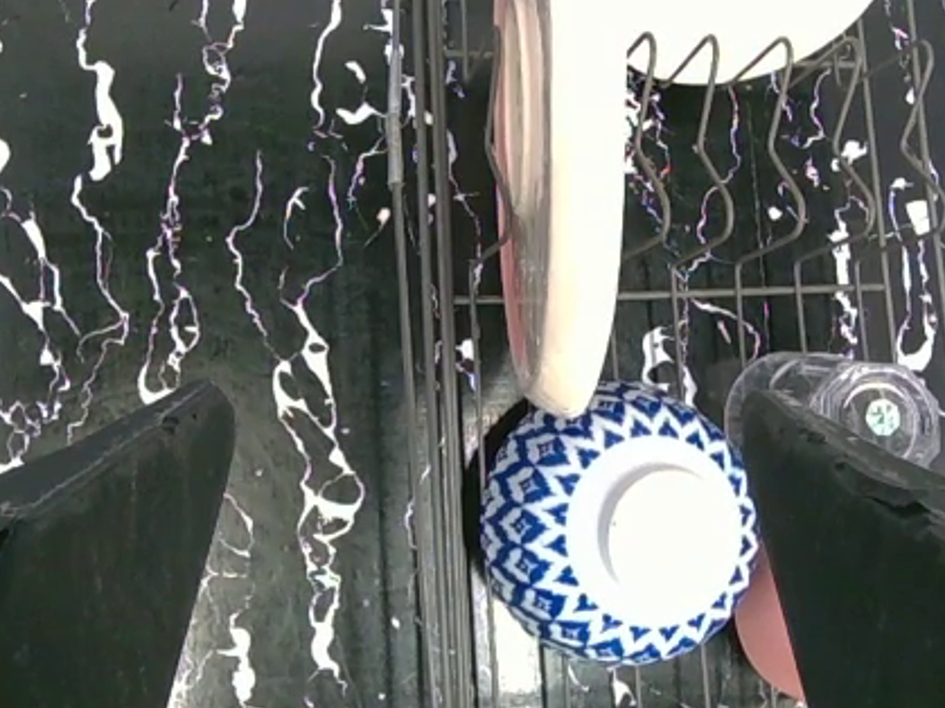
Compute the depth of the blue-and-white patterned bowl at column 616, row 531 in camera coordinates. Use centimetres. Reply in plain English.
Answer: The blue-and-white patterned bowl at column 616, row 531 lies at roughly 31.0 centimetres from the camera.
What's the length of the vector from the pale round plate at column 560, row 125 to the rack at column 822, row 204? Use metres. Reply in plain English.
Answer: The pale round plate at column 560, row 125 and the rack at column 822, row 204 sit about 0.276 metres from each other.
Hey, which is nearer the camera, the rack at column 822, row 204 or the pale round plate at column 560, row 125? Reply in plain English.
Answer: In this photo, of the rack at column 822, row 204 and the pale round plate at column 560, row 125, the one closer to the camera is the pale round plate.
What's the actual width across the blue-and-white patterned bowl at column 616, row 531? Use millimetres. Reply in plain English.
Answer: For the blue-and-white patterned bowl at column 616, row 531, the width is 106 millimetres.
